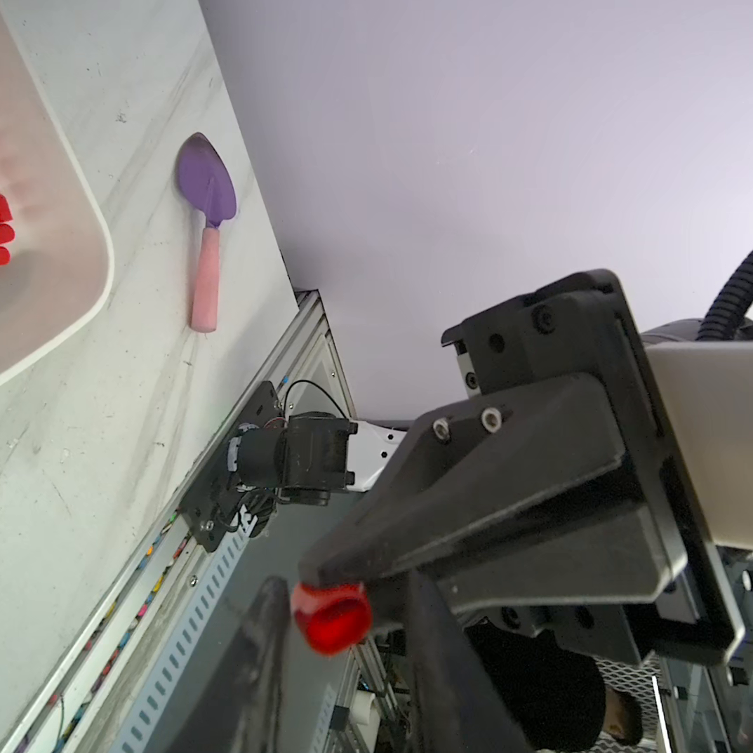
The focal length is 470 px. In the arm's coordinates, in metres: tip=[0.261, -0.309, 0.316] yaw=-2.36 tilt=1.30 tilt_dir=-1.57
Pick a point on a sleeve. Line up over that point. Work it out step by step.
Sleeve: at (334, 618)
Going straight down, the gripper lands at: (356, 603)
Offset right in the image ≈ -0.004 m
Offset up in the image ≈ -0.002 m
Image right, in the arm's axes = (cos(yaw), sin(yaw)) = (cos(-2.36), sin(-2.36)) = (-0.710, -0.704)
Image up, in the arm's axes = (-sin(yaw), cos(yaw)) = (0.704, -0.710)
Move = offset right × image right + offset up × image up = -0.004 × (-0.710, -0.704) + (-0.002) × (0.704, -0.710) = (0.001, 0.004) m
New position = tip + move = (0.261, -0.309) + (0.001, 0.004) = (0.262, -0.305) m
Length of the move = √(0.001² + 0.004²) = 0.004 m
Lined up before the move (within 0.02 m)? 0.004 < 0.02, so yes
